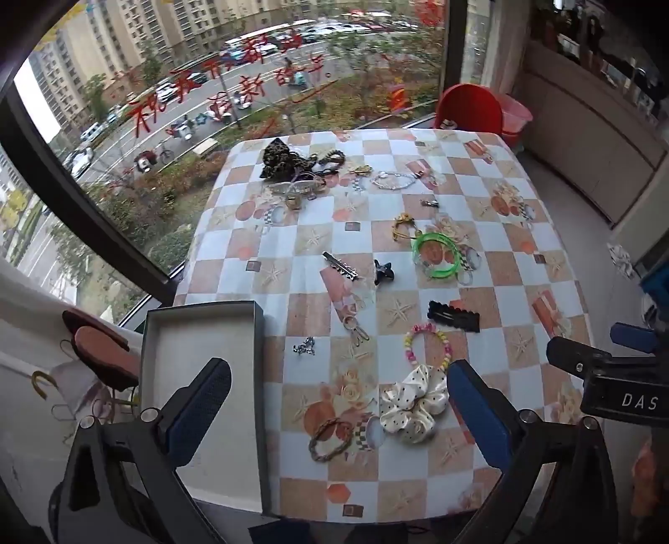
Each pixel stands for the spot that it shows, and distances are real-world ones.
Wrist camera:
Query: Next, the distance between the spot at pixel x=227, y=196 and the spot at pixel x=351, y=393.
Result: around 0.476 m
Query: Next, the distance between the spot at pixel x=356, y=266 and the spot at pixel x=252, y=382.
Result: around 0.227 m
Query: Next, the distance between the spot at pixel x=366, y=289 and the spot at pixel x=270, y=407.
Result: around 0.214 m
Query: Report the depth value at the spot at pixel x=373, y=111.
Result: around 1.197 m
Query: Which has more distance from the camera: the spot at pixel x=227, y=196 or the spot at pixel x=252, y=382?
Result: the spot at pixel x=227, y=196
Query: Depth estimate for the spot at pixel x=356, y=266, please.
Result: around 0.392 m
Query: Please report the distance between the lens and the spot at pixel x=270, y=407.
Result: around 0.306 m
